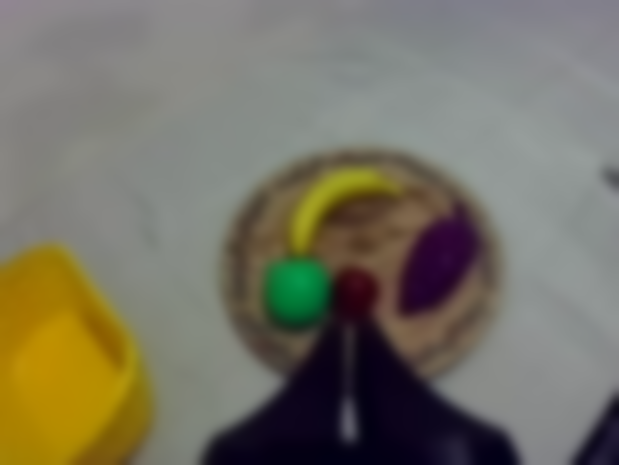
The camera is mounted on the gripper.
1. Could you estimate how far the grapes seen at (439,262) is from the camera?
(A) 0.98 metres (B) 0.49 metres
B
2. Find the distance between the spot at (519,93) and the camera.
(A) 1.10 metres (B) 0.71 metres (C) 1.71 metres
B
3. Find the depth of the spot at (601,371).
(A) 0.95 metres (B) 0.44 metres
B
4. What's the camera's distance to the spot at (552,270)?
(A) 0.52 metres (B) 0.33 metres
A
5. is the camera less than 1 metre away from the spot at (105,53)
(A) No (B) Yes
B
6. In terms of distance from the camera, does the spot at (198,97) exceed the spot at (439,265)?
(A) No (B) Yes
B
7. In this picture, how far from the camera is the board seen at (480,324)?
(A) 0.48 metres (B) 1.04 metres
A
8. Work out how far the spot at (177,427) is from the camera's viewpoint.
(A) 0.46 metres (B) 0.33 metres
A
